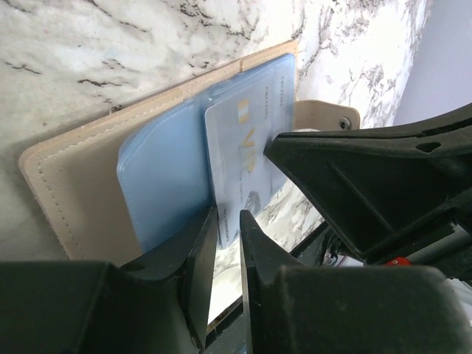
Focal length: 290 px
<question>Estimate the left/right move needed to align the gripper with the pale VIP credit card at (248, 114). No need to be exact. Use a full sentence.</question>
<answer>Compared with the fingertips, the pale VIP credit card at (248, 114) sits off to the side by 1 cm to the right.</answer>
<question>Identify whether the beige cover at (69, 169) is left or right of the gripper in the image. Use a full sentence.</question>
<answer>With respect to the fingers, the beige cover at (69, 169) is located on the left.</answer>
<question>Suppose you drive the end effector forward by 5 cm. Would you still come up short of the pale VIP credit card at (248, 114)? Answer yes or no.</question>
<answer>no</answer>
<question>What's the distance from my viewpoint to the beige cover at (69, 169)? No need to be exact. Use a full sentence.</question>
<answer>The beige cover at (69, 169) appears at a camera distance of 9 cm.</answer>
